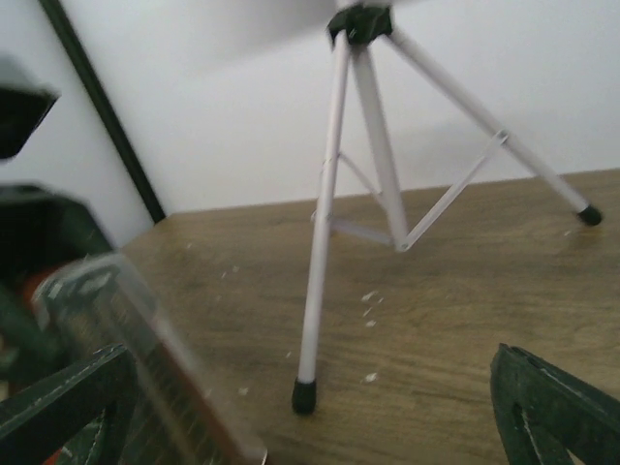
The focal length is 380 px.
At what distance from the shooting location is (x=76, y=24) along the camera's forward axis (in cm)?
77.8

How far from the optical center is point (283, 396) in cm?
32.6

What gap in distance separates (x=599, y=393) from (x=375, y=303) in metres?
0.34

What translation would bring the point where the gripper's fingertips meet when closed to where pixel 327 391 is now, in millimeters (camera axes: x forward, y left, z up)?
(221, -15, -100)

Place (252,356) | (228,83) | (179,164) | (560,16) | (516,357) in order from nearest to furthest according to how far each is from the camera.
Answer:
(516,357)
(252,356)
(560,16)
(228,83)
(179,164)

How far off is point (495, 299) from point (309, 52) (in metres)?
0.46

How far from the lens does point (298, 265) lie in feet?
1.71

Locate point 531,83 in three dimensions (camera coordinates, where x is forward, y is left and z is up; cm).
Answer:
(49.6, -29.6, 19.7)

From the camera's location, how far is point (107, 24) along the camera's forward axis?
0.74 meters

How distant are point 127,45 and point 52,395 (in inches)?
33.54

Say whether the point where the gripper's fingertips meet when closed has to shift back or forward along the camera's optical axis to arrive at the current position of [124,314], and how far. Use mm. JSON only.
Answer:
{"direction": "forward", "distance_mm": 67}

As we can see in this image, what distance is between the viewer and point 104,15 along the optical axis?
2.415 feet

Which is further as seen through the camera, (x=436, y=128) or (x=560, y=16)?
(x=436, y=128)

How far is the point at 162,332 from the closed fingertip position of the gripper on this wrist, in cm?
10.6

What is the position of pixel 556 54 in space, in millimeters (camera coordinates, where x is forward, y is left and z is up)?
(470, -312, 223)

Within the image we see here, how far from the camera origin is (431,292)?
0.39 meters

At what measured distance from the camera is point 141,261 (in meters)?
0.71

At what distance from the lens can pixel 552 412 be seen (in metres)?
0.07

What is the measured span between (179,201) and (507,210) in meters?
0.72

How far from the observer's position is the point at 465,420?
0.26m

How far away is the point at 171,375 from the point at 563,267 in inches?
14.41

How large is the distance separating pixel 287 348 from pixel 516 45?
0.47 meters

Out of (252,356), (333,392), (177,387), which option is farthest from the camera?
(252,356)

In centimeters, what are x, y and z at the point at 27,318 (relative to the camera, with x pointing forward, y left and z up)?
(13.6, 10.2, -3.1)

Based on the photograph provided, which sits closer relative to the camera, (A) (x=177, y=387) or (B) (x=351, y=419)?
(A) (x=177, y=387)

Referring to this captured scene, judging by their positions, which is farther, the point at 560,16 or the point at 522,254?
the point at 560,16

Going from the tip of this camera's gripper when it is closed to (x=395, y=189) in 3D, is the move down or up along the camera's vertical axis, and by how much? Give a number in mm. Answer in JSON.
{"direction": "up", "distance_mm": 78}
